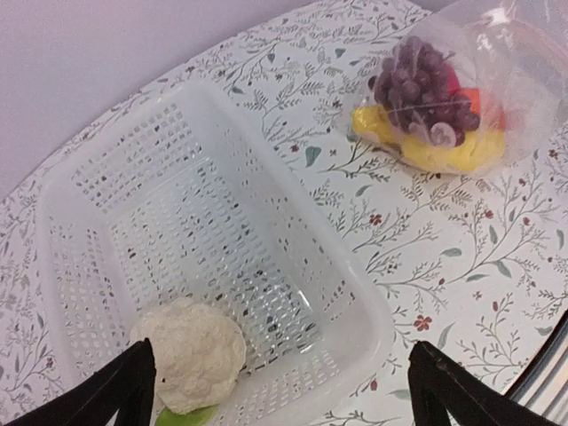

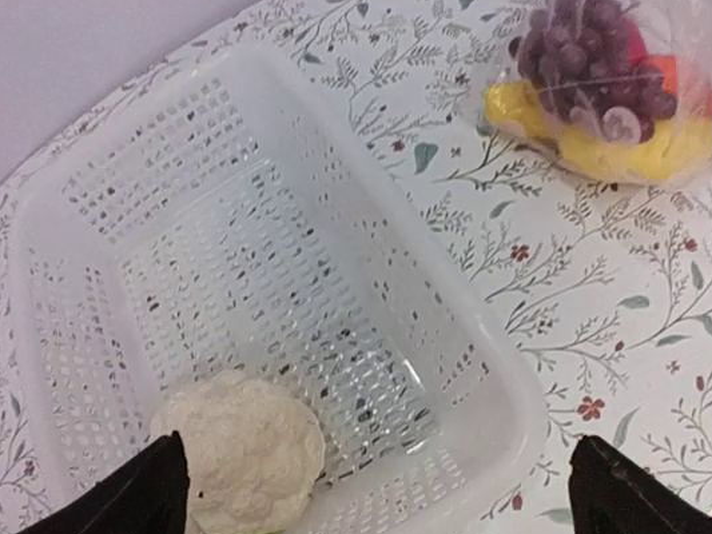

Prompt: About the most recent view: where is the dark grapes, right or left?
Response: right

